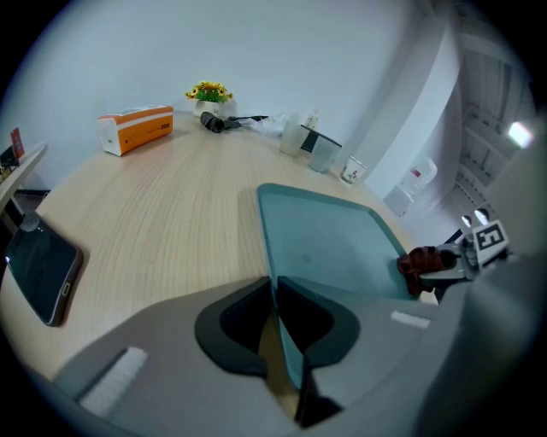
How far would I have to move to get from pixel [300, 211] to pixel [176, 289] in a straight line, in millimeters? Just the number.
181

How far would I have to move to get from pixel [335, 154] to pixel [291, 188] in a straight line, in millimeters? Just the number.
248

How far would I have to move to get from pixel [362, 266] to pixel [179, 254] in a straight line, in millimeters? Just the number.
226

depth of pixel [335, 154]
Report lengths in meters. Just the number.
0.348

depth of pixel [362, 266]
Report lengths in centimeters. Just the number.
16.0

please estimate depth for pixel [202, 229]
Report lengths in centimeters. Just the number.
12.3

